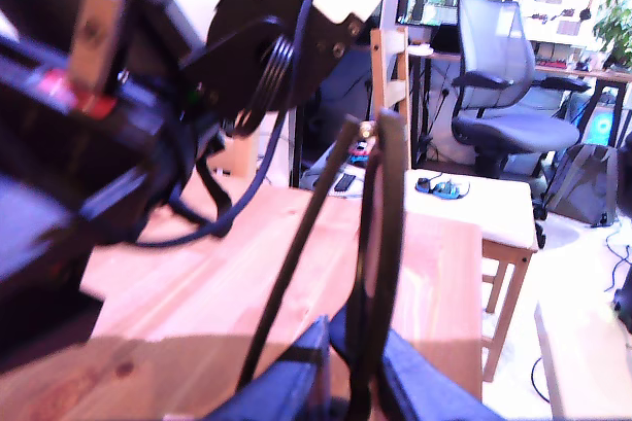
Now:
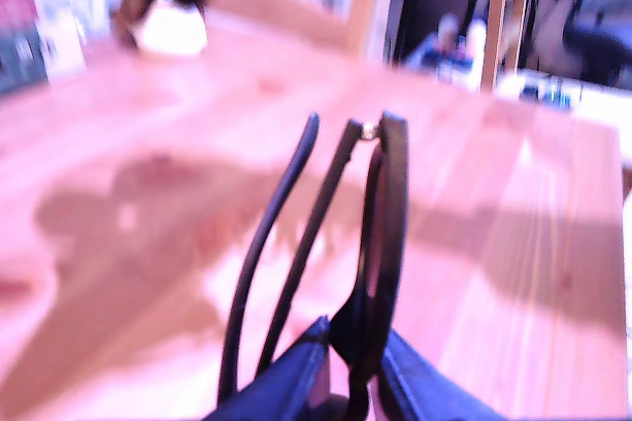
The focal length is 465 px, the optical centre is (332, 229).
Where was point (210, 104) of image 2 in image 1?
hidden
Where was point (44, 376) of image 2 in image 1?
out of view
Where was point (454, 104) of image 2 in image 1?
[335, 279]
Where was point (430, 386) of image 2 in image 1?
on the gripper
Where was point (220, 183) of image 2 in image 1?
[86, 402]
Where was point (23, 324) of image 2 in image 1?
out of view
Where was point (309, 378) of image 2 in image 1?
on the gripper
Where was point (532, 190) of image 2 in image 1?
hidden
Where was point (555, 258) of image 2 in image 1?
out of view
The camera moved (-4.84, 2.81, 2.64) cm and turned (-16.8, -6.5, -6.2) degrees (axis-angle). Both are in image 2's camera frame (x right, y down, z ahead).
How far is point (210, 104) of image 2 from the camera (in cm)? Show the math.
Same point in image 1: hidden, so can't triangulate
Estimated depth ≈ 33.7 cm
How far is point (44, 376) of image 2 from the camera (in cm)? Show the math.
Same point in image 1: out of view, so can't triangulate
Estimated depth ≈ 17.4 cm
